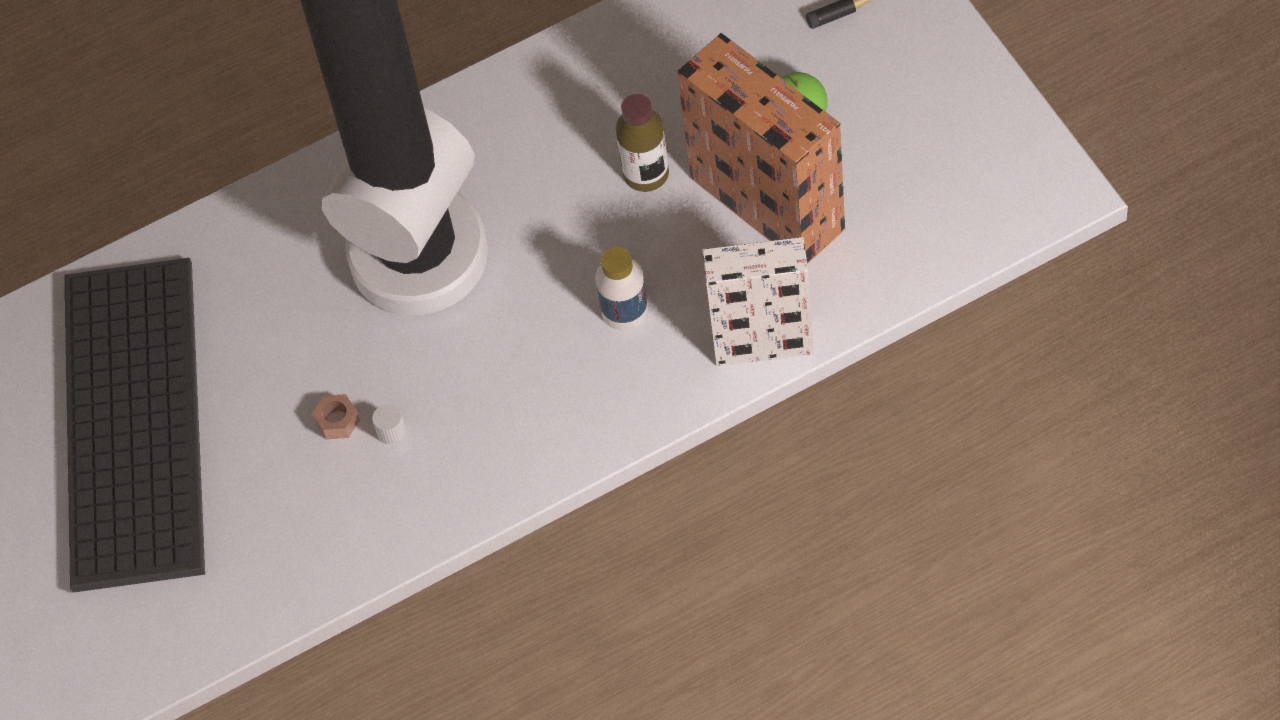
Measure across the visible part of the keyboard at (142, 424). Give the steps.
Actual size ≈ 13.1 cm
Endpoints: (67, 427), (198, 422)
Size in the image = sqrt((198 - 67)^2 + (427 - 422)^2) = 131 px
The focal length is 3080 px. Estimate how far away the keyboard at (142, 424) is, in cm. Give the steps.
Depth = focal length * actual size / size in the image = 3080 * 13.1 / 131 = 308.0 cm
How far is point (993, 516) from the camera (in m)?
3.70
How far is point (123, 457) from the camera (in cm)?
302.6
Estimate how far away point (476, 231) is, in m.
3.10
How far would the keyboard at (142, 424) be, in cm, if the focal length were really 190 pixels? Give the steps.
Depth = focal length * actual size / size in the image = 190 * 13.1 / 131 = 19.0 cm
